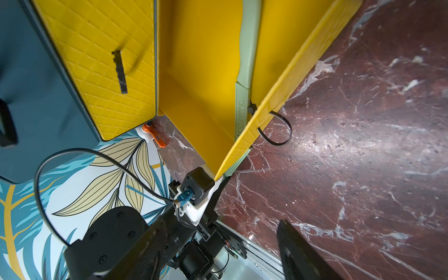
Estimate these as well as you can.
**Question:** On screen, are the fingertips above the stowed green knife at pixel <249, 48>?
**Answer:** no

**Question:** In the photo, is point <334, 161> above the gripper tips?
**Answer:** yes

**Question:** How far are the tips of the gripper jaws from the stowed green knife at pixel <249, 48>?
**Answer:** 5.9 inches

